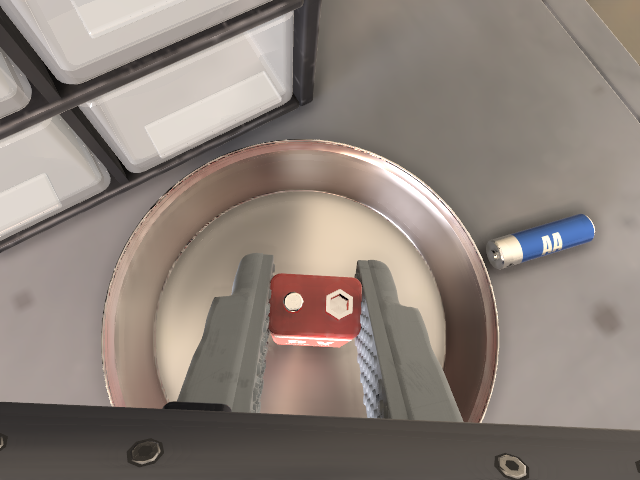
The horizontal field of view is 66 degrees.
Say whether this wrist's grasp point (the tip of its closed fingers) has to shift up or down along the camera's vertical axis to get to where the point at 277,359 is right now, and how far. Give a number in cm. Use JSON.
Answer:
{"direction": "down", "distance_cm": 3.7}

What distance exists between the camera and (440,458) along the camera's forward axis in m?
0.069

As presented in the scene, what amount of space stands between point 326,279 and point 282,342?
0.122 ft

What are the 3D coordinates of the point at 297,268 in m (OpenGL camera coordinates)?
(-0.010, -0.013, -0.221)

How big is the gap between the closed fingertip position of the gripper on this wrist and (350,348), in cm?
6.2

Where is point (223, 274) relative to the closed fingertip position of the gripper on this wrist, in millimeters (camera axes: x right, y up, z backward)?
(-41, -1, -55)

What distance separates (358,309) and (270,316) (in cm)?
2.5

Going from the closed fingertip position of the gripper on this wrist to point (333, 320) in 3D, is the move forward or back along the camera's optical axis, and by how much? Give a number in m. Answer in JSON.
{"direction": "back", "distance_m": 0.025}

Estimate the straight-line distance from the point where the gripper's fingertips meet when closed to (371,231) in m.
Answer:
0.072

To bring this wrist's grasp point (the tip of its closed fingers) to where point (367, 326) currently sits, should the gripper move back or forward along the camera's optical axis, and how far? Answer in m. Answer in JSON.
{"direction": "back", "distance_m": 0.035}

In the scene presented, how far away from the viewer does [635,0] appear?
83.3 centimetres

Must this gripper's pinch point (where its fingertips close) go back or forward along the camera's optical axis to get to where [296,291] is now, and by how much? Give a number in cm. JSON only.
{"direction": "back", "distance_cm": 2.3}

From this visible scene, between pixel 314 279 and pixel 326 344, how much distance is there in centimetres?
3.5

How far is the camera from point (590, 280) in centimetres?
24.1

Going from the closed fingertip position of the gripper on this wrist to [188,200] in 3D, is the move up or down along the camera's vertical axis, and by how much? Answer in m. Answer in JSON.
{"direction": "up", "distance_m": 0.031}

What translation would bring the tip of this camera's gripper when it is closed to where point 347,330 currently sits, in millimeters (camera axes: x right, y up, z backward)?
(10, -11, 25)

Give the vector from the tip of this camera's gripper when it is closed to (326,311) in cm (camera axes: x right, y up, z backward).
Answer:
(0.4, -0.5, 2.8)

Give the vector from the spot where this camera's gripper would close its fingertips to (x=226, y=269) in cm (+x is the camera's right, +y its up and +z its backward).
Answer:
(-4.0, 0.1, -5.6)

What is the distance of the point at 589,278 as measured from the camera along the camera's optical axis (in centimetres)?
24.1

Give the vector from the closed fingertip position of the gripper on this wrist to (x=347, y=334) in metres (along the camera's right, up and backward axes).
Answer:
(0.010, -0.012, 0.025)
